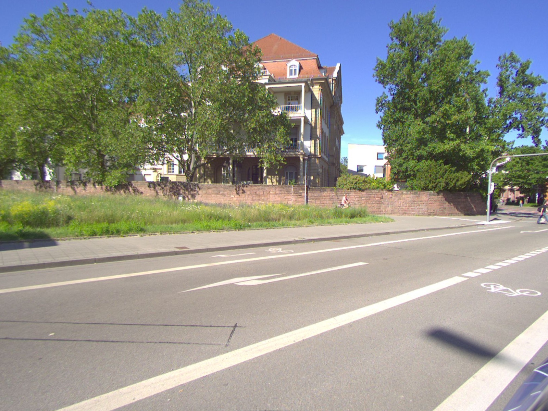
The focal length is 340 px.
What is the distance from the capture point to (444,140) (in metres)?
33.6

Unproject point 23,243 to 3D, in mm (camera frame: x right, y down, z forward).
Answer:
(-6798, 982, 9211)

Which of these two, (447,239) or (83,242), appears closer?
(83,242)

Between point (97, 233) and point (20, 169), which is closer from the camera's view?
point (97, 233)

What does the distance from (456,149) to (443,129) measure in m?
3.31

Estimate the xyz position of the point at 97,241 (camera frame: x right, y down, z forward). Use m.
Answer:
(-5.16, 1.01, 9.92)

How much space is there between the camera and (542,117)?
96.2 feet

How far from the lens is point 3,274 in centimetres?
664

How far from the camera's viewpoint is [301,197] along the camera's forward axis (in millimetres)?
30111

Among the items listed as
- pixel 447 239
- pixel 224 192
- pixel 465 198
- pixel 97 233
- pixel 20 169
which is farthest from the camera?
pixel 20 169

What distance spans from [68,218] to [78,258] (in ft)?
16.4

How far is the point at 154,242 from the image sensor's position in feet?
33.6

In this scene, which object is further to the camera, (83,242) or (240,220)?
(240,220)

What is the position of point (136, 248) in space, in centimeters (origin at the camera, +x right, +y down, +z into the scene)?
(-376, 112, 929)

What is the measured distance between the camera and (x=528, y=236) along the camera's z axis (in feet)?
50.8

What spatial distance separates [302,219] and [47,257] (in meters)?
12.2

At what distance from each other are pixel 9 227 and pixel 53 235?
137 cm

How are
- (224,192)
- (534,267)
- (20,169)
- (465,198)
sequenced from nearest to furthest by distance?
1. (534,267)
2. (224,192)
3. (465,198)
4. (20,169)

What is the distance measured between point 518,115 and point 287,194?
22.1 m

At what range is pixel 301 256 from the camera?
9229 millimetres

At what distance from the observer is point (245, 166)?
146ft

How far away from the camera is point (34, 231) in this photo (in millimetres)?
9967

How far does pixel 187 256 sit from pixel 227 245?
1.75 m
